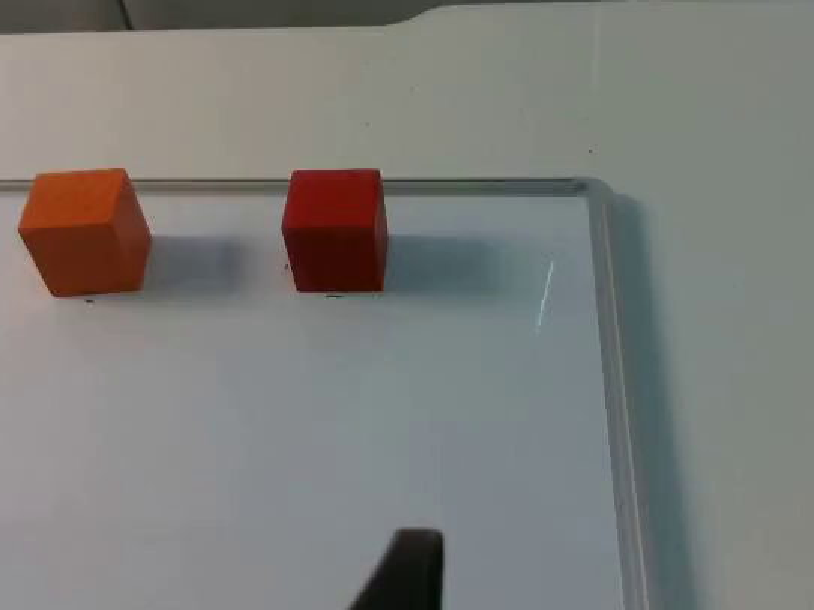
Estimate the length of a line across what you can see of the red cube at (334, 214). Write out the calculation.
Physical span ≈ 6.7 cm
Edges: (334, 170), (334, 292)
Apparent span = 292 − 170 = 122 px
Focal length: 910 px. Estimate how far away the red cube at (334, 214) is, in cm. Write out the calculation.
Distance = focal length × physical span / apparent span = 910 × 6.7 / 122 = 50.0 cm
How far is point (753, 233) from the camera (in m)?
0.552
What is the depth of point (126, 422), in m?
0.464
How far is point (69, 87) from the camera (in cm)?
67.8
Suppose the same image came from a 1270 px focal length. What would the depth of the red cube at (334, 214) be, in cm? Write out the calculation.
Distance = focal length × physical span / apparent span = 1270 × 6.7 / 122 = 69.7 cm
